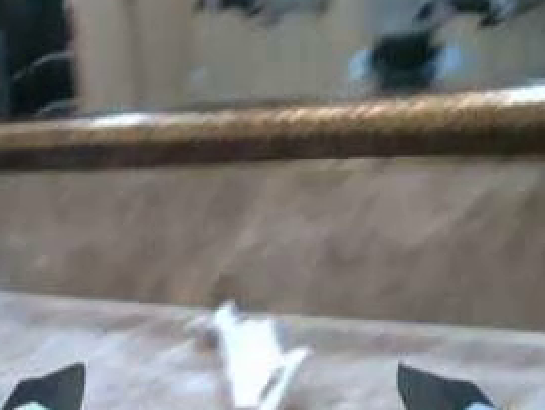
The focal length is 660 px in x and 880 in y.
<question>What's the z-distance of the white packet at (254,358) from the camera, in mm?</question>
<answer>611 millimetres, roughly.</answer>
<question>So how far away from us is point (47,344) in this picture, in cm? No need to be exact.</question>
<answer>Maybe 73 centimetres.</answer>
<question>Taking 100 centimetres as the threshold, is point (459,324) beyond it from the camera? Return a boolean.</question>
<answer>False</answer>
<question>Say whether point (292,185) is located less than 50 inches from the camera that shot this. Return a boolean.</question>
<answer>True</answer>
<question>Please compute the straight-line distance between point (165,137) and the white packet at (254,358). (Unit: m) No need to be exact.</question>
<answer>About 0.22 metres apart.</answer>
